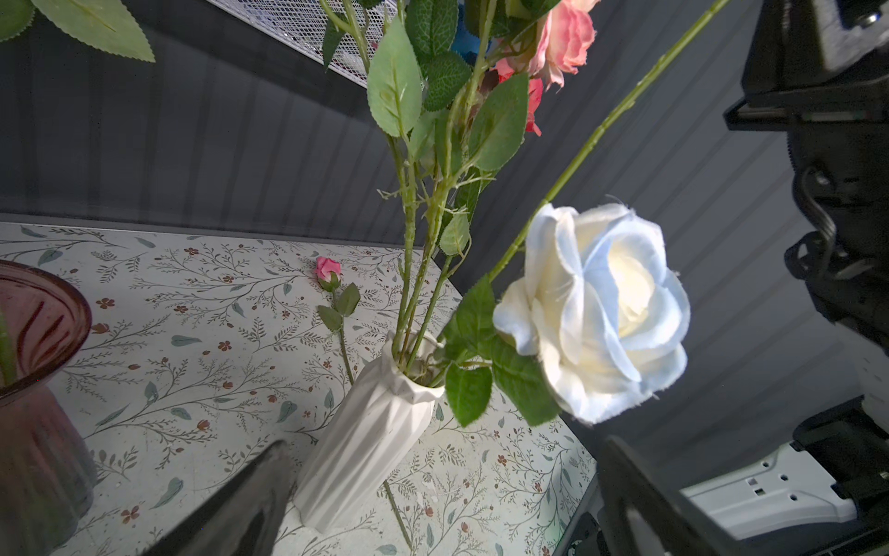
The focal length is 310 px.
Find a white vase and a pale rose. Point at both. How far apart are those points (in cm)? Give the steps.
White vase: pixel (375, 429), depth ≈ 26.5 cm
Pale rose: pixel (597, 311), depth ≈ 9.5 cm
Difference in the image plane ≈ 15.3 cm
Depth difference = 26.5 - 9.5 = 17.0 cm
Distance = sqrt(difference in the image plane^2 + depth difference^2) = sqrt(15.3^2 + 17.0^2) = 22.9 cm
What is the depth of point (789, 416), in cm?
54.4
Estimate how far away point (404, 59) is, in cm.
16.9
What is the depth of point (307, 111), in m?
0.574
